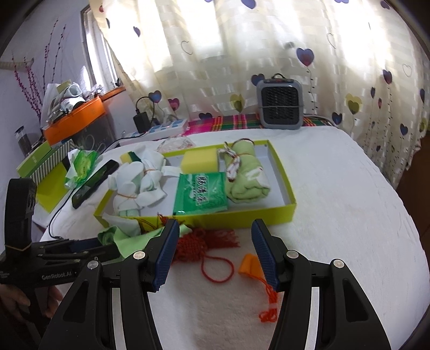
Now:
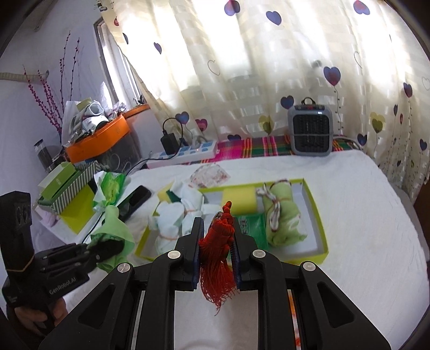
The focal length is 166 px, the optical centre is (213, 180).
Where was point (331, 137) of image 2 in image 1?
[301, 110]
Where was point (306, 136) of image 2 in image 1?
[274, 107]
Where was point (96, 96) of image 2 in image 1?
[76, 80]
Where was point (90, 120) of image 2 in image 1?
[68, 101]
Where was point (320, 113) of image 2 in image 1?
[288, 85]
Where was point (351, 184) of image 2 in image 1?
[323, 151]
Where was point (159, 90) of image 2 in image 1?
[134, 70]
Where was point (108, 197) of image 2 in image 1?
[80, 174]
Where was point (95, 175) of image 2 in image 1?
[68, 153]
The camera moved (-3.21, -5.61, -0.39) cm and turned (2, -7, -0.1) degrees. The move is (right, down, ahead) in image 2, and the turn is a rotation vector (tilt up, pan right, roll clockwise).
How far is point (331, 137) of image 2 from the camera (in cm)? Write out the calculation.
Match in image 1: (301, 110)
Lens distortion: too large to triangulate
Estimated depth ≈ 31.8 cm
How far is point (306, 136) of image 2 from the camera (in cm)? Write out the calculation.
Match in image 1: (274, 107)
Lens distortion: too large to triangulate
Estimated depth ≈ 34.6 cm
